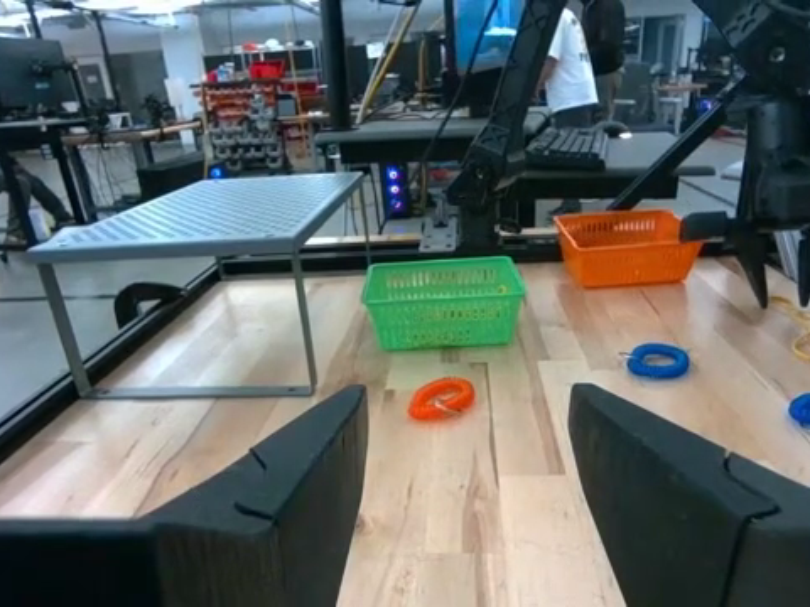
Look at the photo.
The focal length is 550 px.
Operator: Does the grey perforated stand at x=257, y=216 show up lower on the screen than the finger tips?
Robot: no
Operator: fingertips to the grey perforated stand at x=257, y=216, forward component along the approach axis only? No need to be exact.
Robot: 38 cm
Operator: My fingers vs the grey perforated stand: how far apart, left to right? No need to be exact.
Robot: 16 cm left
